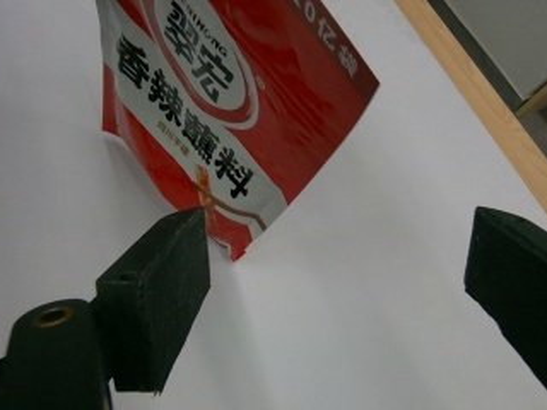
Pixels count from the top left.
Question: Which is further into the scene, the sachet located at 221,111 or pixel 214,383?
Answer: Pixel 214,383 is farther.

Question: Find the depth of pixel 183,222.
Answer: 8.8 cm.

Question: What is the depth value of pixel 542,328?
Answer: I'd estimate 7.1 cm.

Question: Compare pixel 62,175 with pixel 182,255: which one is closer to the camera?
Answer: Pixel 182,255, it seems.

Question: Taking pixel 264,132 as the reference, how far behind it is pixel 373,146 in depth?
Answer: Pixel 373,146 is farther by 18.0 cm.

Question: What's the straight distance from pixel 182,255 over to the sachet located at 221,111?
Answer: Estimated: 12.3 cm.

